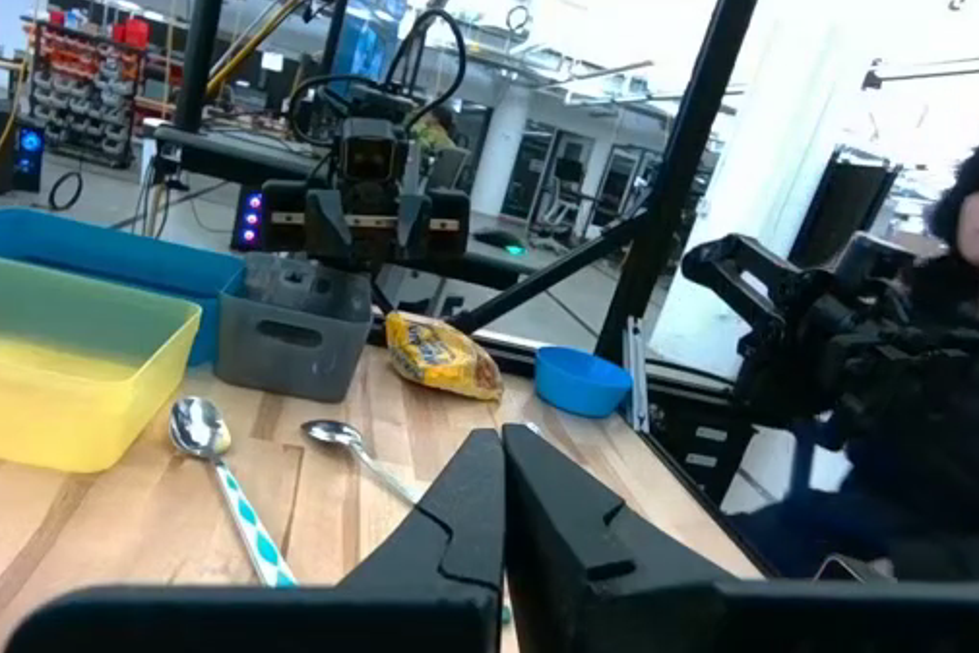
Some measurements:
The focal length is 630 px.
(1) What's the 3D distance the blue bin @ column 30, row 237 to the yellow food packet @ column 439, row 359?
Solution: 46.5 centimetres
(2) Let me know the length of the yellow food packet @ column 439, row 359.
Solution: 12.5 centimetres
